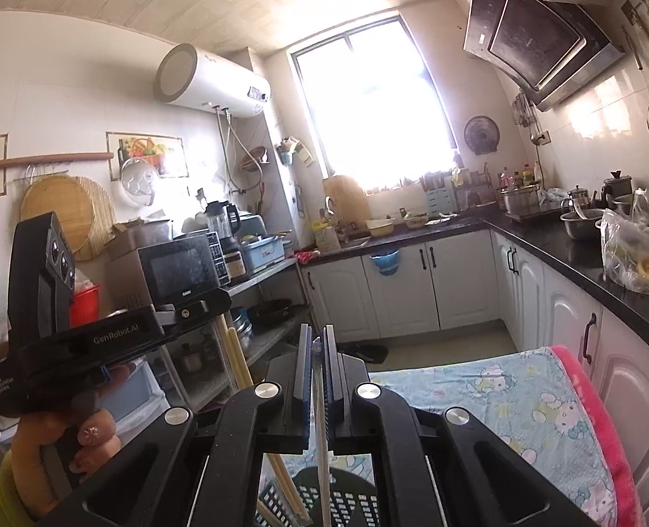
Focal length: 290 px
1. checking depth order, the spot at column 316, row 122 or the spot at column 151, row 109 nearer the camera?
spot at column 151, row 109
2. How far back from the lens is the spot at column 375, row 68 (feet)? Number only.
6.8
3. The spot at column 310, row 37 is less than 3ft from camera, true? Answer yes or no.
No.
